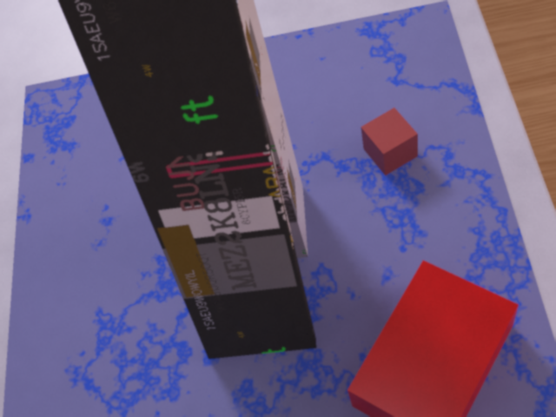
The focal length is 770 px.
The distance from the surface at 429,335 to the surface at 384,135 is 12.8 centimetres.
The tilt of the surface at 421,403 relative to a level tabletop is 0°.
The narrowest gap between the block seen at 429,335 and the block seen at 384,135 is 7.4 centimetres.
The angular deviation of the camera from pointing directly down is 31°.
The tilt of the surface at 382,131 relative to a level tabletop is 0°.
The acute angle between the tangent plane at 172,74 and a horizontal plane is 76°.
